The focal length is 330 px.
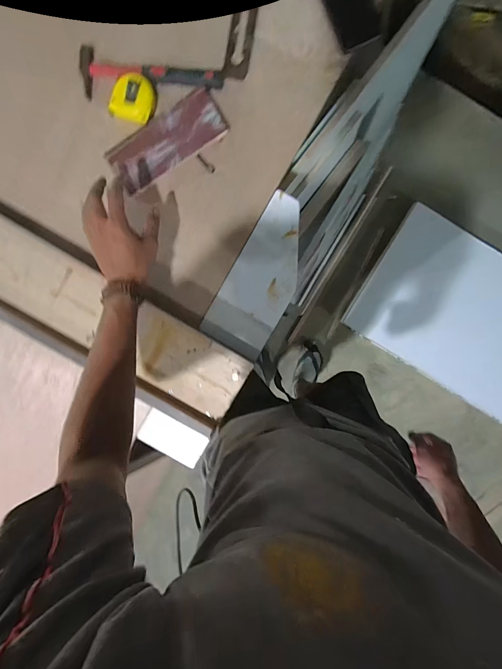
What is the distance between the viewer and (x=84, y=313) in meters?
0.591

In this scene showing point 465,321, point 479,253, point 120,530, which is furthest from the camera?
point 465,321

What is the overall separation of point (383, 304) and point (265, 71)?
110.1 cm

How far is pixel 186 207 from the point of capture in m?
0.576

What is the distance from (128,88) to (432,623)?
0.726m

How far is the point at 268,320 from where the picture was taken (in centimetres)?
59.1

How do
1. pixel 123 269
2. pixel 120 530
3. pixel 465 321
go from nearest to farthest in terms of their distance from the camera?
pixel 120 530 < pixel 123 269 < pixel 465 321

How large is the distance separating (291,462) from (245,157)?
50.4 centimetres

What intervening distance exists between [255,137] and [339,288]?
95.1cm

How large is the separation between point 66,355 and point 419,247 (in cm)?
148.5

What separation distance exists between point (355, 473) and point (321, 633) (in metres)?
0.199

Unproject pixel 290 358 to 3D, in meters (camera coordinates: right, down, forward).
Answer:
(0.176, 0.107, 1.466)

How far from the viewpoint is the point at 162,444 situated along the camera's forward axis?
24.76 inches

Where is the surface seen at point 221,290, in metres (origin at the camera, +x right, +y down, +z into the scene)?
(-0.052, -0.078, 0.584)

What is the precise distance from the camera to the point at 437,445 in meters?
0.626

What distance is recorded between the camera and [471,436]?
1.512m

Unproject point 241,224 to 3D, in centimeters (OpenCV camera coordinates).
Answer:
(-1.8, -20.2, 60.4)

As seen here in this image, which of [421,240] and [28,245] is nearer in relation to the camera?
[28,245]

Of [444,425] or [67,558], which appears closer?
[67,558]

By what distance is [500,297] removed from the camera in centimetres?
151.7

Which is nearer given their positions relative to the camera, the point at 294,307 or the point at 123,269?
the point at 123,269

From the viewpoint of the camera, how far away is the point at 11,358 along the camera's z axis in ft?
1.978

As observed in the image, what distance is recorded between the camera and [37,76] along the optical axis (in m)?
0.567
